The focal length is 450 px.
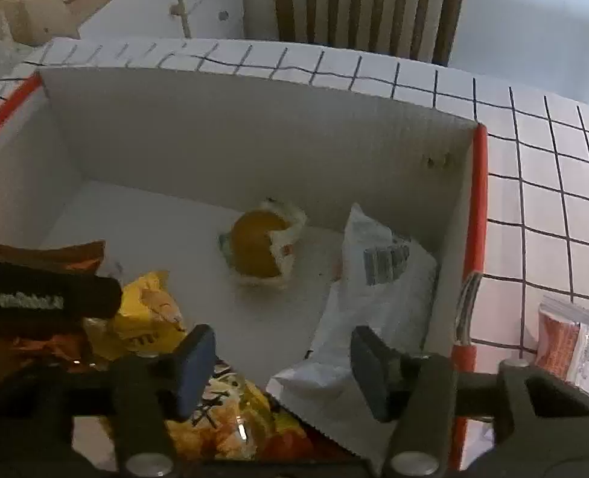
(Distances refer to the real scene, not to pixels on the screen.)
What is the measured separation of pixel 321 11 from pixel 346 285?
0.906 meters

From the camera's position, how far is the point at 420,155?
21.9cm

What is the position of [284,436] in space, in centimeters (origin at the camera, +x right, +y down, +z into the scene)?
(-0.4, 8.2, 17.5)

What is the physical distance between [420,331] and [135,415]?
17.1cm

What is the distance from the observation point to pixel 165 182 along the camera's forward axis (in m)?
0.298

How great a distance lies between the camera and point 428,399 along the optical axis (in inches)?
2.95

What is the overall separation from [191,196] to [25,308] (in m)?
0.203

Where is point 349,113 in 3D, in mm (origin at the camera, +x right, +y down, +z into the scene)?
(28, -62, 216)

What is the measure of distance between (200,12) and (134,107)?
2.166 ft

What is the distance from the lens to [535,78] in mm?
955

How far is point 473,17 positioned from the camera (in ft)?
2.921

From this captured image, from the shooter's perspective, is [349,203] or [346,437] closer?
[346,437]

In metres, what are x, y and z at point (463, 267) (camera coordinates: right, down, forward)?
(0.062, 0.011, 0.158)

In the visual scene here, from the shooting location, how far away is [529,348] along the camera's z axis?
23.4 centimetres

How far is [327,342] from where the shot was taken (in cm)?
23.2

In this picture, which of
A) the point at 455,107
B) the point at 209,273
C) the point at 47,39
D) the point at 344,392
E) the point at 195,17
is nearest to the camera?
the point at 344,392

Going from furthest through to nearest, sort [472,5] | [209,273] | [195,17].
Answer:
[472,5] > [195,17] > [209,273]

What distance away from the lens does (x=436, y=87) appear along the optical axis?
15.06 inches

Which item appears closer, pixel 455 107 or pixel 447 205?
pixel 447 205

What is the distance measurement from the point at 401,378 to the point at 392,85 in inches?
13.57

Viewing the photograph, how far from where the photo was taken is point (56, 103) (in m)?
0.263

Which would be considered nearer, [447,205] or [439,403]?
[439,403]

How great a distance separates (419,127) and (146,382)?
0.175m
